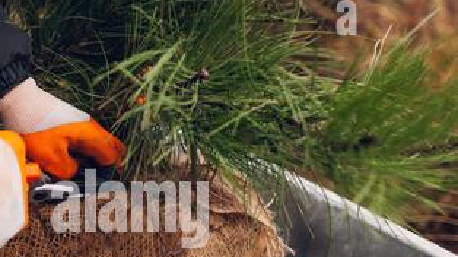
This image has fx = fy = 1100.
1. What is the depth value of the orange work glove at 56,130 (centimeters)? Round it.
About 130 cm.
